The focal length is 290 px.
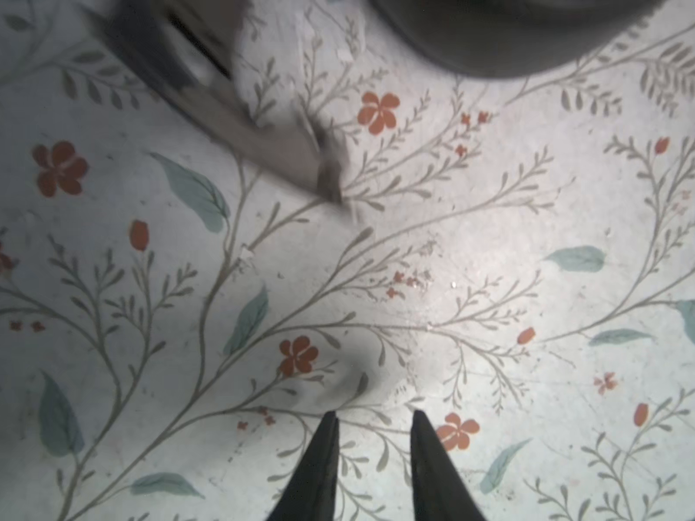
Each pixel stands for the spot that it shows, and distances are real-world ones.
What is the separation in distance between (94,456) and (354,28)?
17.2 centimetres

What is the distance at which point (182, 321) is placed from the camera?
111 mm

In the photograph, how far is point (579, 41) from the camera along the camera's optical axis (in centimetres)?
9.7

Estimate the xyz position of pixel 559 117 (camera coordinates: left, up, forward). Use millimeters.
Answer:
(-78, 49, 101)

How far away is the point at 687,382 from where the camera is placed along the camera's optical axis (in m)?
0.119

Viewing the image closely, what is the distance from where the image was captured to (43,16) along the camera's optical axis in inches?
3.73

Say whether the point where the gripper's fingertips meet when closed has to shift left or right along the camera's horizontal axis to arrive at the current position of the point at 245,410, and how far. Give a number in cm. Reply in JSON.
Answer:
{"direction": "left", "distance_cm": 4.7}

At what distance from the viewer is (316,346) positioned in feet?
0.371

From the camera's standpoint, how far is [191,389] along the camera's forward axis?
0.115 m

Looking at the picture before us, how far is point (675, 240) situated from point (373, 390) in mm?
137

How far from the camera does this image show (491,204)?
10.6 centimetres

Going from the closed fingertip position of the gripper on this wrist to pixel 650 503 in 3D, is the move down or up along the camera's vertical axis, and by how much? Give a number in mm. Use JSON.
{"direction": "down", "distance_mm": 60}

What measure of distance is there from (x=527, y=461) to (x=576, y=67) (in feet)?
0.497

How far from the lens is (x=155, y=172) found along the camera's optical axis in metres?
0.102

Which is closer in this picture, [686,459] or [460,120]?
[460,120]

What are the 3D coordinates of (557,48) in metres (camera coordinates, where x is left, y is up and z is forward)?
(-0.074, 0.070, 0.097)

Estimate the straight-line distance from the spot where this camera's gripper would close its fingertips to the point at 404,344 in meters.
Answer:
0.031

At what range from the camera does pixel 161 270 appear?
10.8cm

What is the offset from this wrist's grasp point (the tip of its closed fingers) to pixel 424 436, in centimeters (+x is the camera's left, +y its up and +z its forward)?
(-1.3, 0.5, -1.6)

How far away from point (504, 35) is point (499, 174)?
4.4 cm

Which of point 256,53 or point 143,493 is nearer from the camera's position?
point 256,53

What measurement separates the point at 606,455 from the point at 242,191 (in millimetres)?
189

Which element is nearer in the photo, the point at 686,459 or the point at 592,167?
the point at 592,167

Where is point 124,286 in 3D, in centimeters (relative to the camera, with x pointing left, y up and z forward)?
(7.6, -0.8, 10.8)

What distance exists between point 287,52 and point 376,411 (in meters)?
0.126
